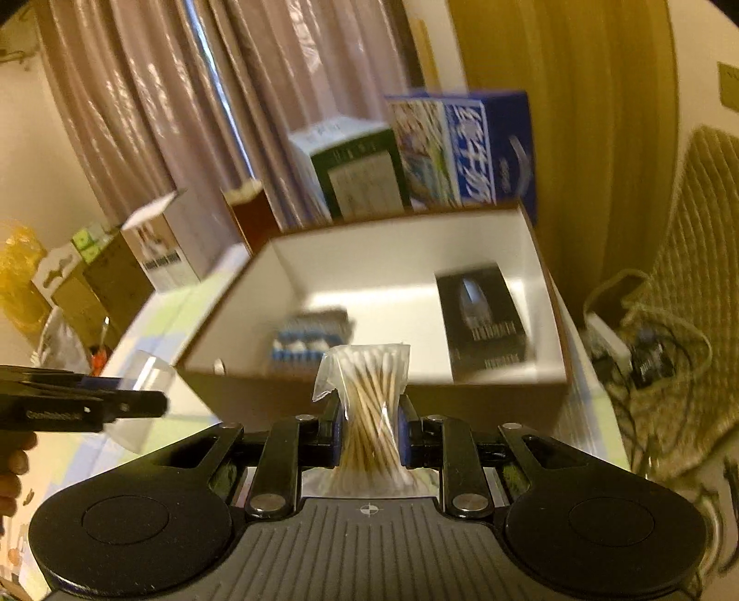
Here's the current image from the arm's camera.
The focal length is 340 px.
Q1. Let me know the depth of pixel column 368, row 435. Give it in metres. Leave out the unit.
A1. 0.121

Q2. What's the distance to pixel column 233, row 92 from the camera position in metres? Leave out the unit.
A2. 1.118

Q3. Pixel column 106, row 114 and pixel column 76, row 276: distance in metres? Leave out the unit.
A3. 0.932

